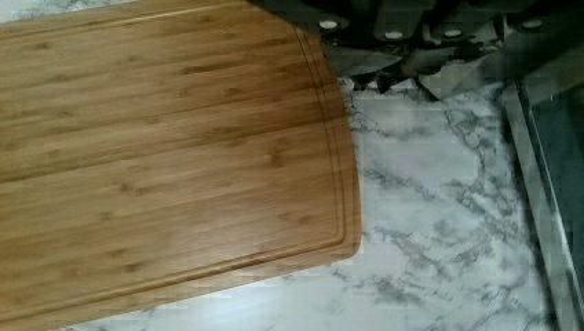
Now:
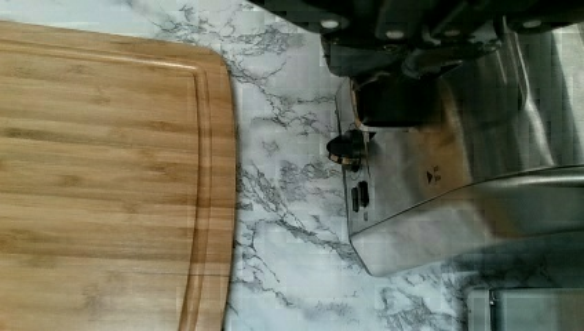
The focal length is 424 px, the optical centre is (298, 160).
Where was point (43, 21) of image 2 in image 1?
out of view
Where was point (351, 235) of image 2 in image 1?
[419, 77]
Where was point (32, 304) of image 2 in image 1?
[242, 167]
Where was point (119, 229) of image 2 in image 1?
[274, 113]
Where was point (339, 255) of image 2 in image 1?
[411, 99]
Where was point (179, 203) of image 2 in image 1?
[303, 88]
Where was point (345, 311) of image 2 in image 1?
[423, 130]
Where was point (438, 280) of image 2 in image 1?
[479, 96]
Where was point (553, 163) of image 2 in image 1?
out of view
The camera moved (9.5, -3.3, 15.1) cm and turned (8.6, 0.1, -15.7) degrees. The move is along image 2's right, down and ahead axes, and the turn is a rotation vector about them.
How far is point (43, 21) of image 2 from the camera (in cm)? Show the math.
Same point in image 1: out of view, so can't triangulate
Depth by eye ≈ 32.3 cm
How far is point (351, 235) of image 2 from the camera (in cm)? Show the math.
Same point in image 1: (419, 77)
Lens distortion: small
Without the rotation = (419, 77) rotated by (-8.6, -0.1, 15.7) degrees = (426, 176)
Disparity in x = 426 - 351 = 75 px
Pixels from centre = 426 - 298 = 128 px
Depth = (focal length × move right - pixels from centre × move ahead) / disparity = (424 × 9.5 - 128 × 15.1) / 75 = (4028 - 1932.8) / 75 = 2095.2 / 75 = 27.9 cm
